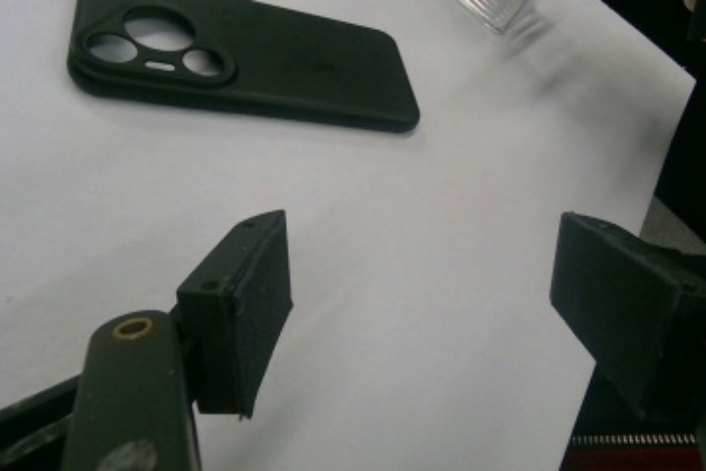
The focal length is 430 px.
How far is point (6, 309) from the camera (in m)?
0.129
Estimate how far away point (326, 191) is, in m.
0.198
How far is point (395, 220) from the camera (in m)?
0.206
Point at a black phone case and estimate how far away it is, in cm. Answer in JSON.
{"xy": [310, 67], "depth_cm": 22.0}
